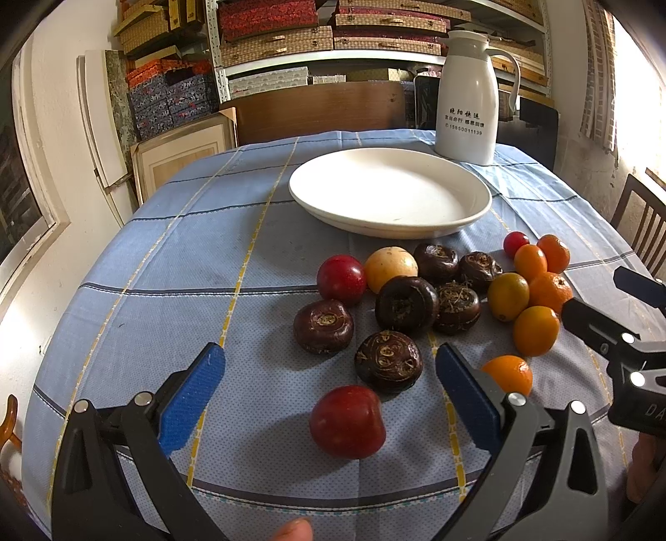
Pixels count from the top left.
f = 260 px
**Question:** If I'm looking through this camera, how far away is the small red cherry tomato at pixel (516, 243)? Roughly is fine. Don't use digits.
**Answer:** Twenty-one centimetres.

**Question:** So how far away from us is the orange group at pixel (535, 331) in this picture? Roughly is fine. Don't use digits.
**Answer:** Thirteen centimetres.

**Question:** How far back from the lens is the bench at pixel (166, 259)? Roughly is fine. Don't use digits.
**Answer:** Twenty-seven centimetres.

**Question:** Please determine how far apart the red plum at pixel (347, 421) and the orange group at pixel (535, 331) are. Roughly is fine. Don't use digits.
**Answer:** Fourteen centimetres.

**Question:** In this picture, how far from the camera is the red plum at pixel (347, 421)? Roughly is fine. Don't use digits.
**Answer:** Ten centimetres.

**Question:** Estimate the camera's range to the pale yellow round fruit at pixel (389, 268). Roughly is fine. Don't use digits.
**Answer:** Nineteen centimetres.

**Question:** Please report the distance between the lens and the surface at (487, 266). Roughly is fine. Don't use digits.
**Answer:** Nineteen centimetres.

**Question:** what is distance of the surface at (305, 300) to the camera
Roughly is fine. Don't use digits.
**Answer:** Twenty-one centimetres.

